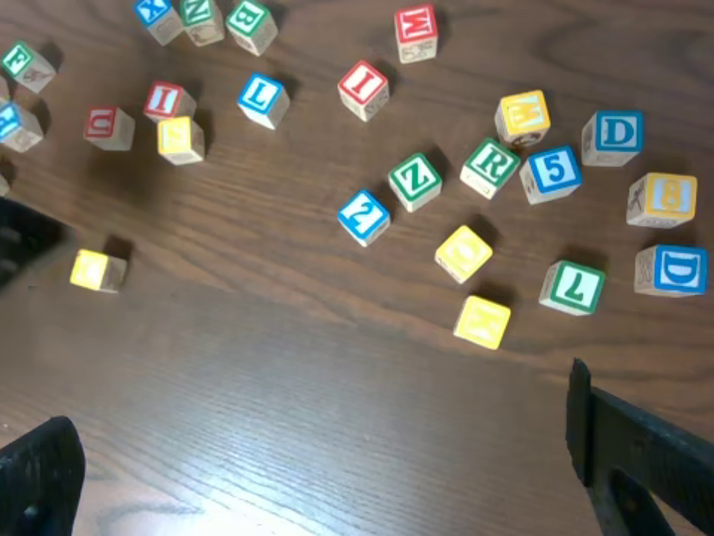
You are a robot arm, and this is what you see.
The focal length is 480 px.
If the aim is to nudge the yellow cube located at (484, 317) so it ends up further from the block located at (662, 194), should the gripper contact the yellow cube located at (484, 317) on its right or left side from the camera's perspective? Right
A curtain drawn across the picture starting from the right side would cover which first, the block located at (662, 194) or the yellow cube located at (484, 317)? The block
If detections are sorted by top-left-origin y in descending order, which comes first, the block located at (662, 194) or the yellow cube located at (484, 317)? The yellow cube
